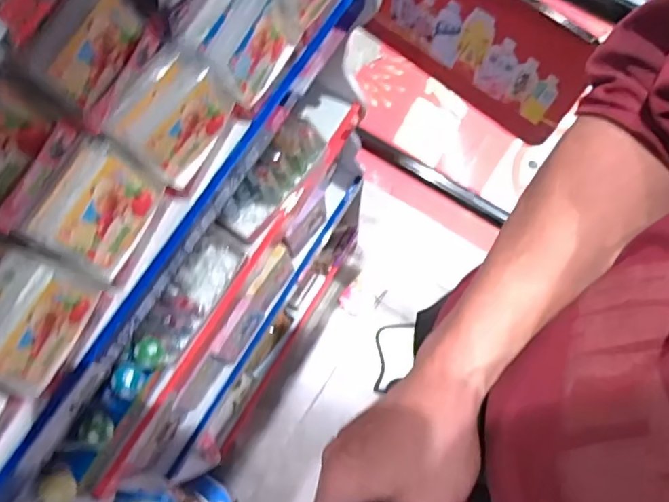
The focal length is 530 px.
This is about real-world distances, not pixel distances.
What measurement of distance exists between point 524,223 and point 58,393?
36.9cm

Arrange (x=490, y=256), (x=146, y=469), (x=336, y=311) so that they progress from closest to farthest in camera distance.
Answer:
(x=490, y=256)
(x=146, y=469)
(x=336, y=311)

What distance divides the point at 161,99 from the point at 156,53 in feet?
0.115

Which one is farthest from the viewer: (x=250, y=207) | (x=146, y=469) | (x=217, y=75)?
(x=146, y=469)

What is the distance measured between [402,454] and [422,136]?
1198 mm

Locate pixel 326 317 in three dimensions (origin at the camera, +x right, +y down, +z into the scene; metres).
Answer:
(-0.021, 0.161, 1.300)

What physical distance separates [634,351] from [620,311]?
2.5 cm

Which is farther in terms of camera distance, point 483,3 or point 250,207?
point 250,207

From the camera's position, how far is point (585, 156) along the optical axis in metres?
0.318

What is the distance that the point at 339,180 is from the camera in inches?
37.65

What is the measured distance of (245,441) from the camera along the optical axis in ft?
3.931

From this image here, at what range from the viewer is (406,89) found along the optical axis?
145.0 cm

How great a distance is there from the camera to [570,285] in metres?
0.297

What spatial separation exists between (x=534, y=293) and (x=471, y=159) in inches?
45.09

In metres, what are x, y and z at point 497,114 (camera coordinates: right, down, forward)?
(0.225, -0.189, 0.737)

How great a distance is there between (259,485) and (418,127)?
0.946 m

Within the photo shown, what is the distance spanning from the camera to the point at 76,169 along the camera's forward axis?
40.6 centimetres

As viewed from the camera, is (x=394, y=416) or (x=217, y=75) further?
(x=217, y=75)

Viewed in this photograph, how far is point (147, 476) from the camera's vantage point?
30.80 inches

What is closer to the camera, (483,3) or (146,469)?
(483,3)

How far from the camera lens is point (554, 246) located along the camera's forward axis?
0.302 metres

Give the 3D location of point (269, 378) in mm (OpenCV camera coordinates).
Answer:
(-146, 286, 1202)

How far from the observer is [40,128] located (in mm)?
382
